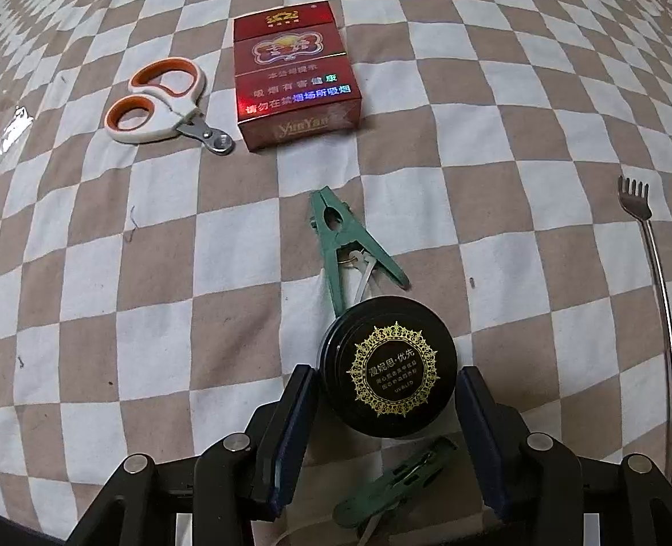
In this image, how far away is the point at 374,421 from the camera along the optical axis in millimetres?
108

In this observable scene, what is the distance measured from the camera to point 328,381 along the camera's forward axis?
4.36 inches

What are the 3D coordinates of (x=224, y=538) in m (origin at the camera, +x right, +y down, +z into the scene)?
(-0.022, 0.046, 0.048)

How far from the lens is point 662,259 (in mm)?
135

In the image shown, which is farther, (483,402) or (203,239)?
(203,239)

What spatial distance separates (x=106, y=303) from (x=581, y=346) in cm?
21.3

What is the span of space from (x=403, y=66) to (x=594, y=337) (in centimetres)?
16.9

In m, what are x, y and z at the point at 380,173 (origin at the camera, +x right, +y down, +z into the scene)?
(0.019, -0.044, 0.150)

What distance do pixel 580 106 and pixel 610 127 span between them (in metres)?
0.03

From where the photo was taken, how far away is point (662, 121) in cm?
16.2

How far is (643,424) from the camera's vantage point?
0.11 m

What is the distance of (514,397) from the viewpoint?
12.3 centimetres

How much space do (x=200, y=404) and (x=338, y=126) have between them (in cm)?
13.0

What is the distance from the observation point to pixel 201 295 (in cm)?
13.7

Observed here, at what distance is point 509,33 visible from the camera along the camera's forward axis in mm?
176

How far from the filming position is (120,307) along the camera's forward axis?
13.5 centimetres

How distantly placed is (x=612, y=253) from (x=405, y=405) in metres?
0.13

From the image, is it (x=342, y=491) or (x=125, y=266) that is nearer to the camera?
(x=342, y=491)

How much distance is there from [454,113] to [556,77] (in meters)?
0.09

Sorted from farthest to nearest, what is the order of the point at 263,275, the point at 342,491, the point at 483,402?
the point at 263,275 > the point at 342,491 > the point at 483,402

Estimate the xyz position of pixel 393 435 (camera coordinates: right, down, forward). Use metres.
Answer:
(0.018, 0.054, 0.108)

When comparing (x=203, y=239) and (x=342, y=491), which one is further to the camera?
(x=203, y=239)

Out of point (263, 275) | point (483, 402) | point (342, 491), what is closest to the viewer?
point (483, 402)
